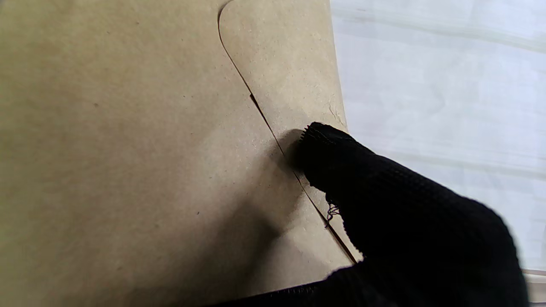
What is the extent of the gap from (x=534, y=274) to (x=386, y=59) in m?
0.623

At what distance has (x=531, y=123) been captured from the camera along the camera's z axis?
0.585m

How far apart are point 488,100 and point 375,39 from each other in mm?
326

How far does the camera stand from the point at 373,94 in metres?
0.561

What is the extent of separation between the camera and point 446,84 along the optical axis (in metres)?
0.584

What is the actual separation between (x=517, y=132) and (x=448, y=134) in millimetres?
192

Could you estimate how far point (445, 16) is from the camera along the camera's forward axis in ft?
2.061

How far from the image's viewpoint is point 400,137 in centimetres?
54.8

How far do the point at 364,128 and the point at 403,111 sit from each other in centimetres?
10.9

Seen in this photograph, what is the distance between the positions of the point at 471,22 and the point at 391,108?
37.4cm

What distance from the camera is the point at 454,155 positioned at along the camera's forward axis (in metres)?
0.550

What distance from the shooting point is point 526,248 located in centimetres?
53.3

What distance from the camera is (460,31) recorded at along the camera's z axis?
24.51 inches

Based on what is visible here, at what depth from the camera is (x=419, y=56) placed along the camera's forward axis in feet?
1.948

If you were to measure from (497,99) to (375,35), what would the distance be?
0.352 meters

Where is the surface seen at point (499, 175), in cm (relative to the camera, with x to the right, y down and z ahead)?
(55.4, 5.4, 55.1)

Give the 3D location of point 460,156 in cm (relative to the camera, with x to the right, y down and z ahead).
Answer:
(45.5, 0.7, 55.1)

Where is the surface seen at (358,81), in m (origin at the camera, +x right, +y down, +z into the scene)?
(0.216, -0.174, 0.565)
